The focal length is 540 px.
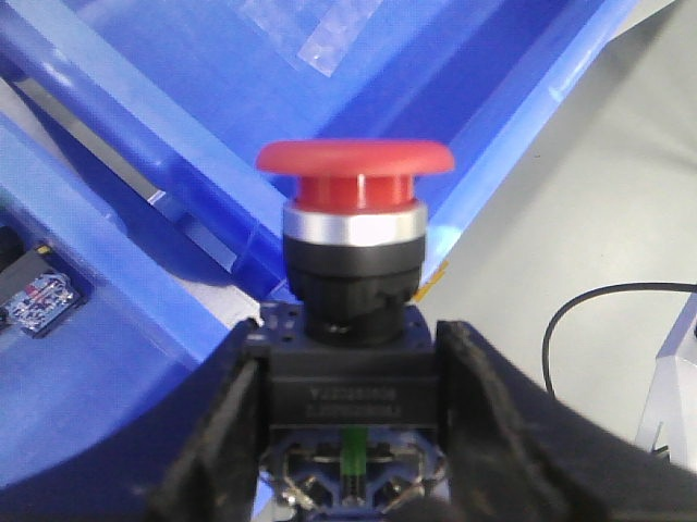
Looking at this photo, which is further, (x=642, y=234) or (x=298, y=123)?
(x=642, y=234)

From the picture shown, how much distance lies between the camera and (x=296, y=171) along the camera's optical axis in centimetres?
9.7

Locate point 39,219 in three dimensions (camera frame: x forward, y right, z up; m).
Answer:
(0.185, -0.106, 0.007)

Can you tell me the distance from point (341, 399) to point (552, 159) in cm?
137.8

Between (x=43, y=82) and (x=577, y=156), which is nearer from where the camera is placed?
(x=43, y=82)

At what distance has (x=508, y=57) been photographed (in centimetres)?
47.1

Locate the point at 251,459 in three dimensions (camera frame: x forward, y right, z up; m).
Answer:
(0.095, -0.017, -0.039)

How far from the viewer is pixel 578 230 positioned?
130.3 centimetres

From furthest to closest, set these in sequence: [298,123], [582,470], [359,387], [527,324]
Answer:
[527,324] → [298,123] → [359,387] → [582,470]

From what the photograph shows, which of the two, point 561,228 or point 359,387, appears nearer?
point 359,387

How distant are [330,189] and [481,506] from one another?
0.058 metres

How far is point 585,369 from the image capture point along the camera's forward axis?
120.5 centimetres

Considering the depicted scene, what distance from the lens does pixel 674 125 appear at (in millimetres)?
1451

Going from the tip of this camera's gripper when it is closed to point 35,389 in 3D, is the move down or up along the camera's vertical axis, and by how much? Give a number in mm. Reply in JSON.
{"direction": "down", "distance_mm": 53}

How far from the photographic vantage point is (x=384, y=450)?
107mm

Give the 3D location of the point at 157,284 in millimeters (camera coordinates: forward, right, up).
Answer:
(192, -68, -16)

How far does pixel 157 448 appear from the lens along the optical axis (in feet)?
0.219

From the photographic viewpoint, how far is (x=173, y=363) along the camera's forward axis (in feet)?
1.086

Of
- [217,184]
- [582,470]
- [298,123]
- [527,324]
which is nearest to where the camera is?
[582,470]

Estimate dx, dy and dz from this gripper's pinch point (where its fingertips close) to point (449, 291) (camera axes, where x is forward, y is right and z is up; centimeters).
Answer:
(106.8, 22.1, -8.3)

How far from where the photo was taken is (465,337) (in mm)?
103

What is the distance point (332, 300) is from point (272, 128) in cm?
30.3

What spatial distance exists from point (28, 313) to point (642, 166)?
57.46 inches

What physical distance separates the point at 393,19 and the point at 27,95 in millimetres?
274

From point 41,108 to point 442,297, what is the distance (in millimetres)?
944

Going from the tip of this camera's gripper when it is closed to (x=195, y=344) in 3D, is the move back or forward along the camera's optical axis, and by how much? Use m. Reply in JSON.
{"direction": "forward", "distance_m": 0.075}

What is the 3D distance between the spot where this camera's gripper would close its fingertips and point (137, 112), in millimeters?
140
